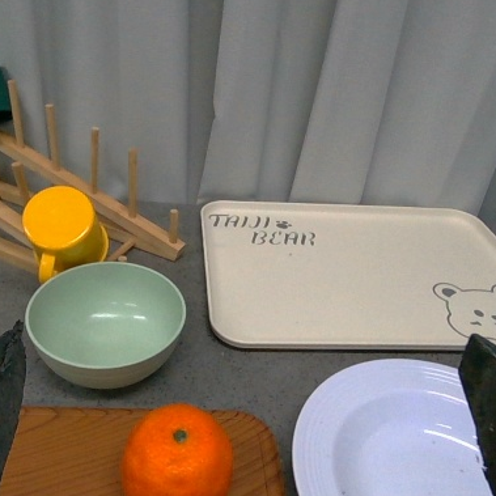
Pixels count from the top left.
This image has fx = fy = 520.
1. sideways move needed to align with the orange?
17 mm left
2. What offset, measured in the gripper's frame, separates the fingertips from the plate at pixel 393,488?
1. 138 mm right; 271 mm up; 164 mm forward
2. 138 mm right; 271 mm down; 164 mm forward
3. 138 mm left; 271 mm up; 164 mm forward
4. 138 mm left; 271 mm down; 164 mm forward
2
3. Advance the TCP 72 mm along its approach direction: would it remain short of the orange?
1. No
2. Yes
2
